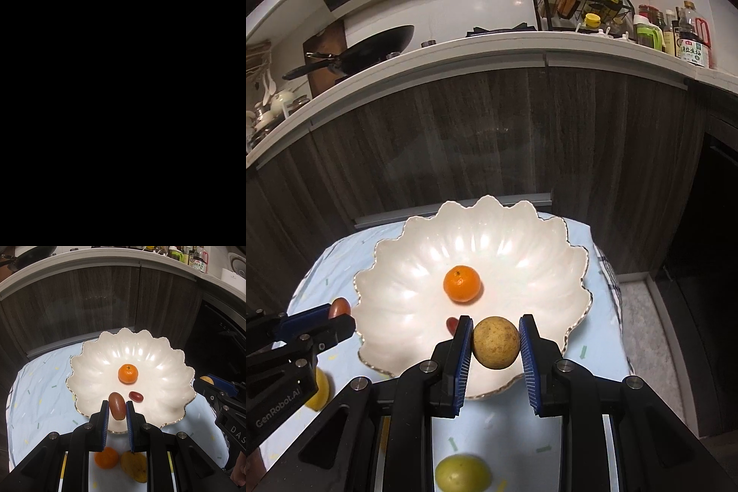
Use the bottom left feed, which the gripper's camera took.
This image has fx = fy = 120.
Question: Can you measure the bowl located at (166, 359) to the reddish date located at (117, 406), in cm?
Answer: About 23.8 cm, straight-line.

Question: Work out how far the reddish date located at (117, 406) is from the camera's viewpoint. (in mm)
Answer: 112 mm, roughly.

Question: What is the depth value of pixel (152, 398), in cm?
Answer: The depth is 25.9 cm.

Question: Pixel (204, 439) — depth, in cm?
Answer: It's 18.7 cm away.

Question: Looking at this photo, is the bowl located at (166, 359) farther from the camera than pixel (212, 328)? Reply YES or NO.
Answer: NO

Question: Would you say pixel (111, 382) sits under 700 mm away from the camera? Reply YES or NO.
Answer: YES

